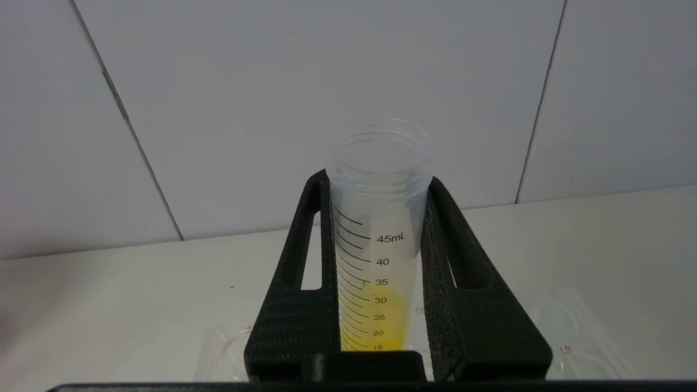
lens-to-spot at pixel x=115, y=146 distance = 0.344 metres
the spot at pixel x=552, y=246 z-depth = 0.363 metres
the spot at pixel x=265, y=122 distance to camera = 0.345 metres
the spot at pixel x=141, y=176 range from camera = 0.366 metres
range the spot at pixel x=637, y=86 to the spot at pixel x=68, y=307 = 0.611 metres
